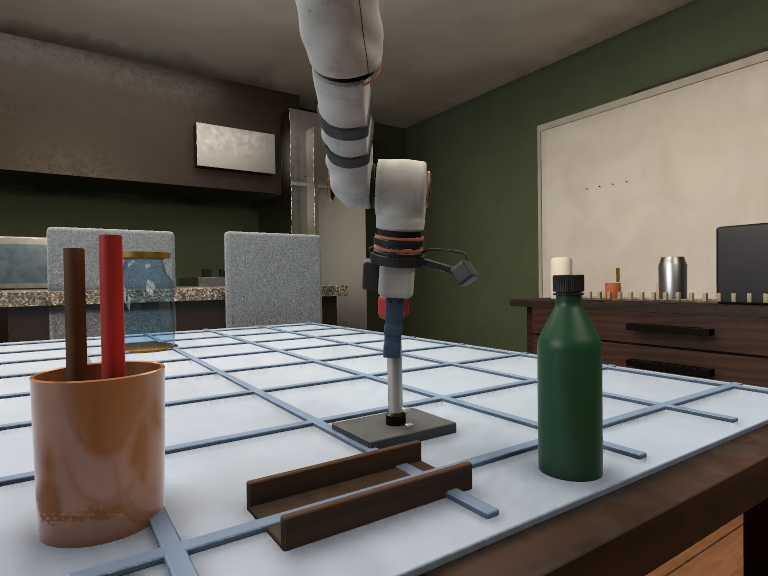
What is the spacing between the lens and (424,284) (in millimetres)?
5374

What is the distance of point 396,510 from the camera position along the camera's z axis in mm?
442

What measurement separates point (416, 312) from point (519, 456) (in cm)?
492.6

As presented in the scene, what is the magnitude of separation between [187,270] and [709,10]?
13.780ft

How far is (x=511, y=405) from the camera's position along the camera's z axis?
2.676ft

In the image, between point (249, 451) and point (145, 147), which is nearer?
point (249, 451)

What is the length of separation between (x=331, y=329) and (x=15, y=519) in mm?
1697

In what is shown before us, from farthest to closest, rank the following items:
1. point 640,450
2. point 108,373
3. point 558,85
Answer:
point 558,85 > point 640,450 > point 108,373

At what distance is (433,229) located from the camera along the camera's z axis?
17.154 ft

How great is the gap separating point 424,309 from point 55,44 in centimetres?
382.7

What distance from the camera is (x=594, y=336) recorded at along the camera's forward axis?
514 millimetres

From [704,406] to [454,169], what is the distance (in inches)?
172.09

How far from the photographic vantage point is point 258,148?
394.1 cm

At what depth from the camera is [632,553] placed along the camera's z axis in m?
0.429

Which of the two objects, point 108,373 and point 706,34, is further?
point 706,34

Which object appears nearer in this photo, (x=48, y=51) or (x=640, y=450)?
(x=640, y=450)

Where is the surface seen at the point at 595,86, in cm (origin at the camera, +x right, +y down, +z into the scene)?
(155.7, -148.3, 365.0)

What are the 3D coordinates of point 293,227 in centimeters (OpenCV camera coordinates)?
(-73.1, -48.9, 400.3)

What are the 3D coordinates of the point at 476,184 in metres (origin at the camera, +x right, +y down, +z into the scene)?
(0.875, -0.979, 4.688)

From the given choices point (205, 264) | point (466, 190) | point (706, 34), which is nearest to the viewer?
point (706, 34)

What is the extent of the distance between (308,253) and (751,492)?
2299 mm

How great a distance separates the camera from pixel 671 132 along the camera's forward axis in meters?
3.116

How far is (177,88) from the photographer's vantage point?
3.697 meters
